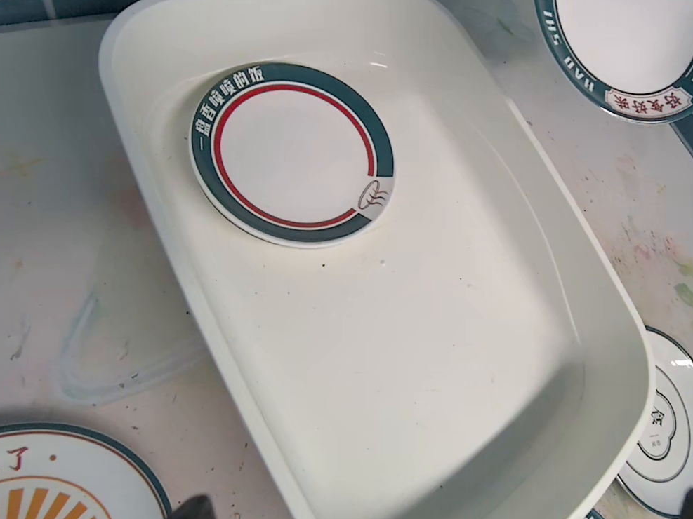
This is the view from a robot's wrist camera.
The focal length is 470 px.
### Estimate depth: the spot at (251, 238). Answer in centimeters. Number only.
41.9

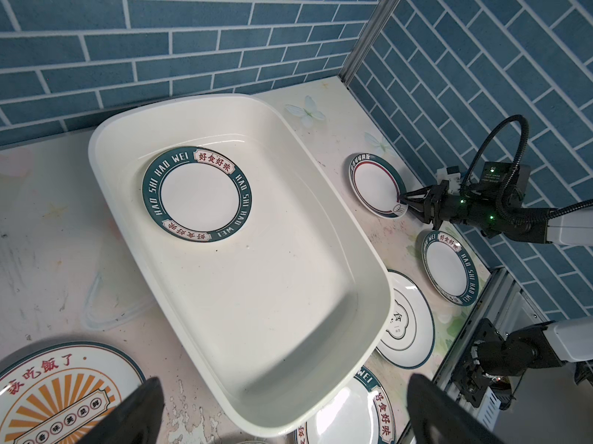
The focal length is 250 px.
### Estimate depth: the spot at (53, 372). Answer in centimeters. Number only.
26.8

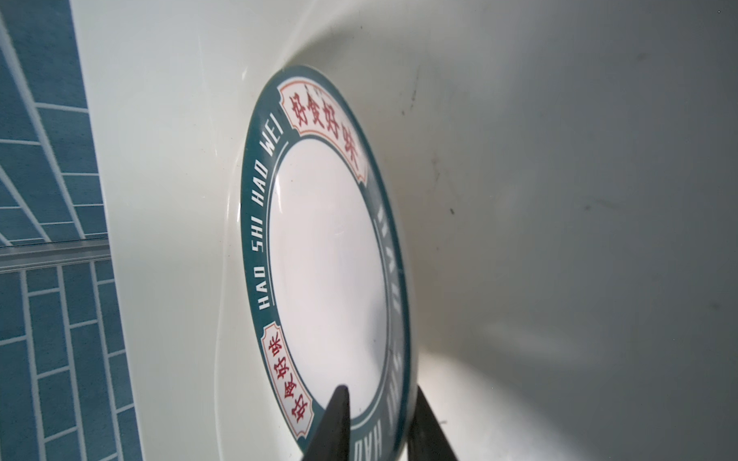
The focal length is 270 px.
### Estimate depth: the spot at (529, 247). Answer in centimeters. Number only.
7.5

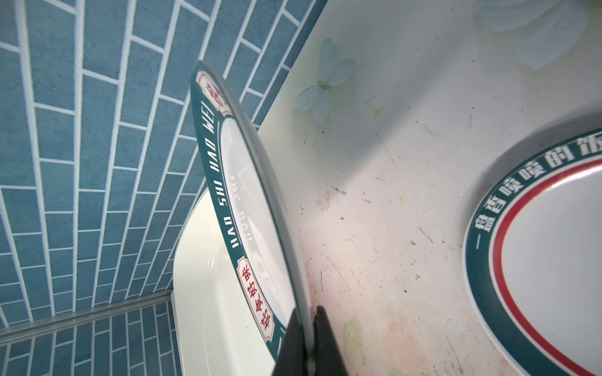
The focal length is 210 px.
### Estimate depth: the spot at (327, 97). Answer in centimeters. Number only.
31.2

